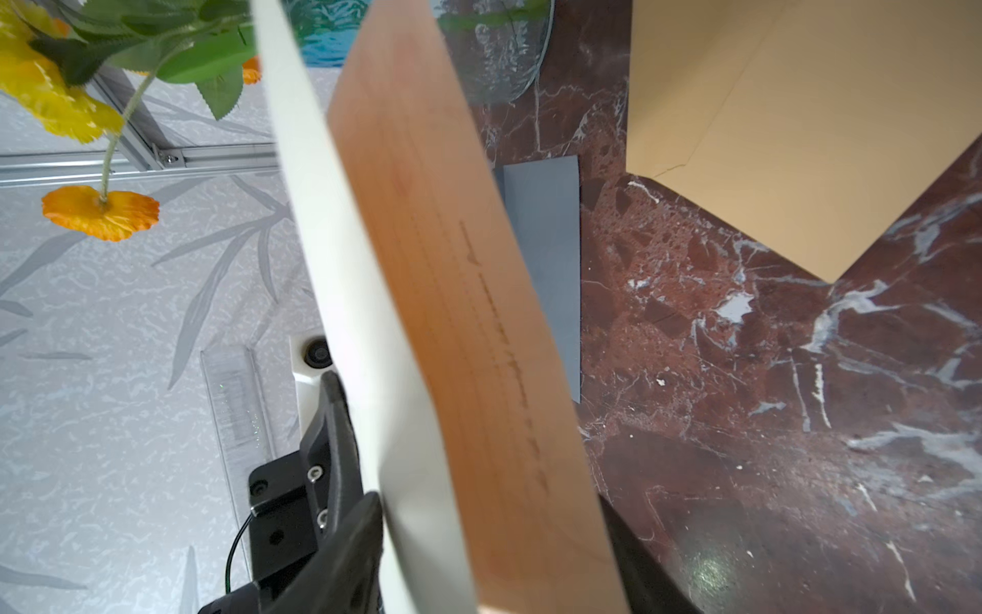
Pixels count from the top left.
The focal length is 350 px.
need to line the fingers up with the envelope at pixel (798, 133), which way, left or right?
Answer:
right
My hand camera: how far up or down to the envelope at pixel (798, 133) from my aim in cm?
Answer:
8.4 up
Would the hand remain short of the envelope at pixel (798, 133) following a 7 cm forward move along its axis? Write 1 for yes and 0 for no.
Answer:
1
